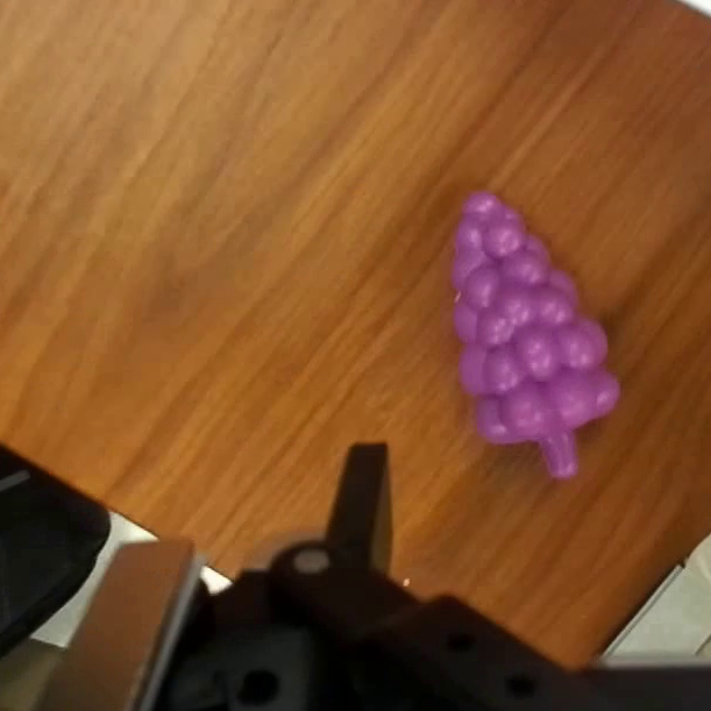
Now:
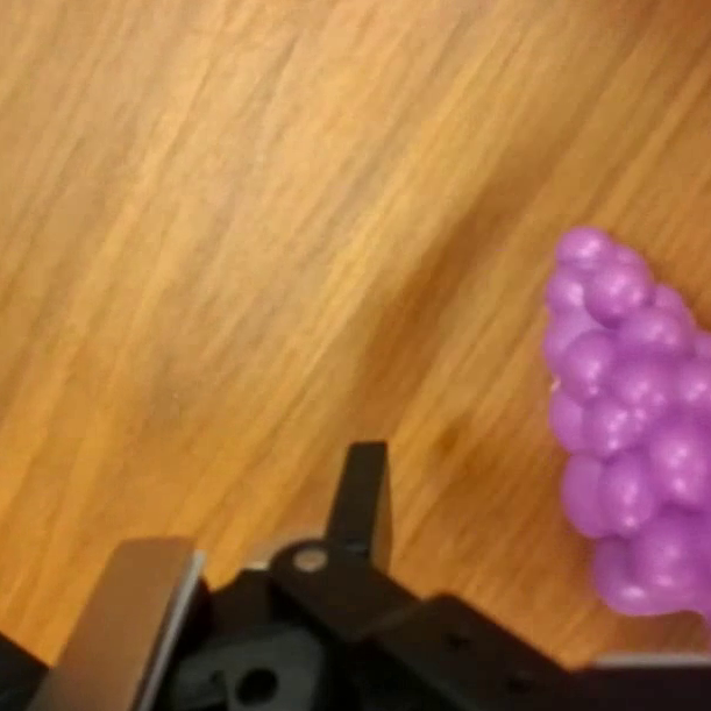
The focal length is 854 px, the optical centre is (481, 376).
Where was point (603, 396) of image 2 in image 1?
[491, 308]
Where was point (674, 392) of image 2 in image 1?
[535, 309]
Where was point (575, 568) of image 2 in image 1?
[458, 413]
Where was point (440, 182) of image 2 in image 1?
[385, 147]
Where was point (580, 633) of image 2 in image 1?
[461, 453]
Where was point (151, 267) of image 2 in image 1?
[160, 189]
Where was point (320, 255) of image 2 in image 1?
[294, 192]
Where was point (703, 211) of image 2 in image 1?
[561, 184]
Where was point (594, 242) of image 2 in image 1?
[489, 202]
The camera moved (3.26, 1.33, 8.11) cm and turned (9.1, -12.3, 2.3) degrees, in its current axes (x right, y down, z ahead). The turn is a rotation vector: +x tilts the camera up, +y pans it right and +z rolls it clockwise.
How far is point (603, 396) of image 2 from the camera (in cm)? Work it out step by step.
Same point in image 1: (491, 308)
Lens distortion: small
Without the rotation = (491, 308) rotated by (-9.1, 12.3, -2.3) degrees = (678, 440)
Parallax in x = 678 − 603 = 75 px
Pixels from centre = 678 − 481 = 197 px
Depth = (focal length × move right − pixels from centre × move ahead) ÷ parallax = (854 × 3.26 − 197 × 8.11) ÷ 75 = (2784.04 − 1597.67) ÷ 75 = 1186.37 ÷ 75 = 15.8 cm
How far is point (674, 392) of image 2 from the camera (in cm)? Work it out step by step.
Same point in image 1: (535, 309)
Lens distortion: small
Without the rotation = (535, 309) rotated by (-9.1, 12.3, -2.3) degrees = (725, 439)
Parallax in x = 725 − 674 = 51 px
Pixels from centre = 725 − 481 = 244 px
Depth = (focal length × move right − pixels from centre × move ahead) ÷ parallax = (854 × 3.26 − 244 × 8.11) ÷ 51 = (2784.04 − 1978.84) ÷ 51 = 805.2 ÷ 51 = 15.8 cm
